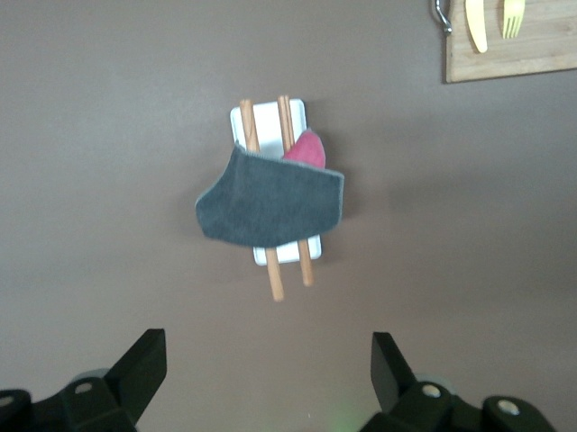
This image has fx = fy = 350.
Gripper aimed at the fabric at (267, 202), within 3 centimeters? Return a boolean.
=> False
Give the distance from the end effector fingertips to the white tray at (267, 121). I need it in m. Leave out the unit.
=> 0.390
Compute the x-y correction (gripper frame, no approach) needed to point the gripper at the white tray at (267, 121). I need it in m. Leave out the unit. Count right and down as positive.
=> [-0.024, -0.173]
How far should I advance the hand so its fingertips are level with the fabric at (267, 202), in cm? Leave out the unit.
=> 24.3
